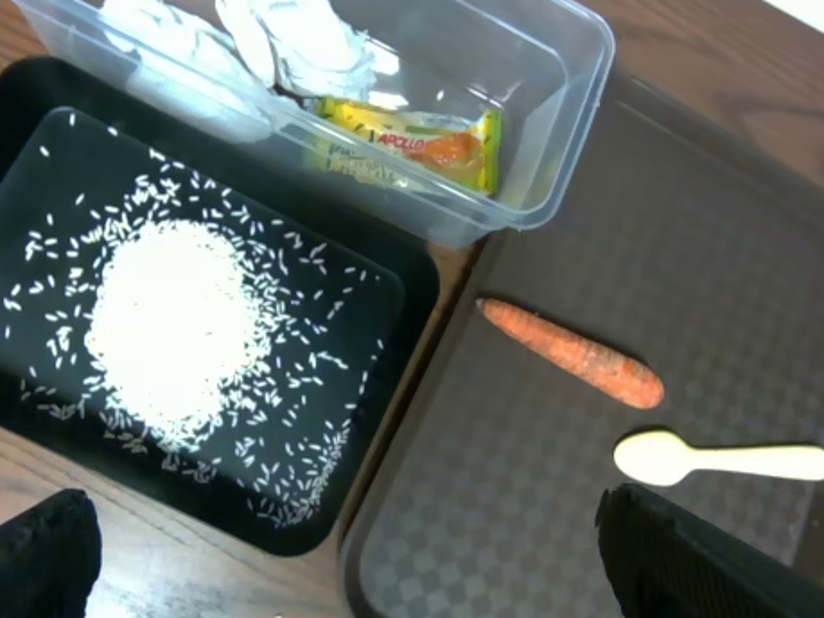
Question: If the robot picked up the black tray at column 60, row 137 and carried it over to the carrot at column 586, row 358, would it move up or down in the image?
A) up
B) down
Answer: B

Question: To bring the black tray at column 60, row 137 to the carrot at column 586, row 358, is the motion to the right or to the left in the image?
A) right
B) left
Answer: A

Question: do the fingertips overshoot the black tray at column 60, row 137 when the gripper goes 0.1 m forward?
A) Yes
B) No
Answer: B

